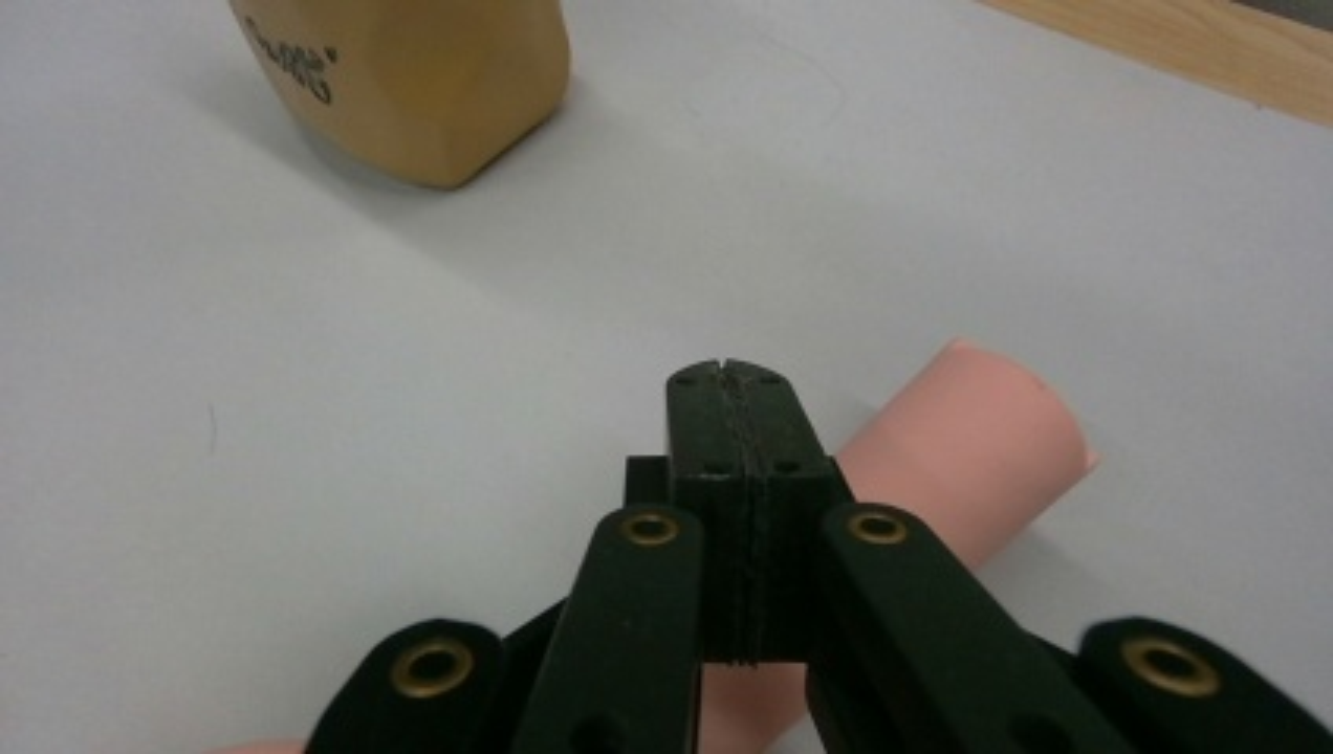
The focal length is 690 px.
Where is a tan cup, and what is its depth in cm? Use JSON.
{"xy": [422, 80], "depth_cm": 15.1}
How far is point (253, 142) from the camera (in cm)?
18.9
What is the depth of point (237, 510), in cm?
13.2
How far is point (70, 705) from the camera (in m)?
0.114
